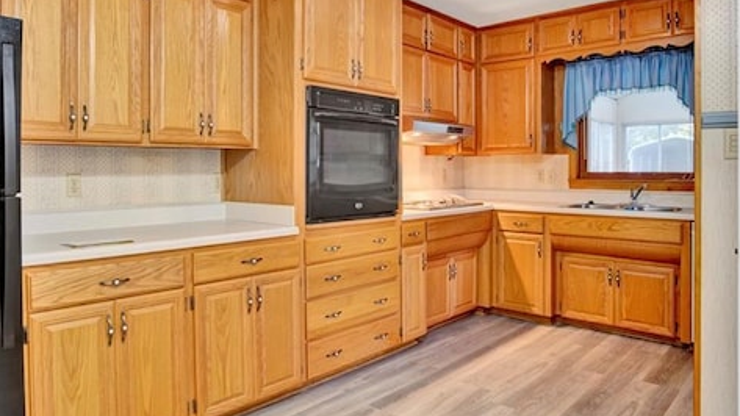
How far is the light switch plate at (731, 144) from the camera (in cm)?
196.7
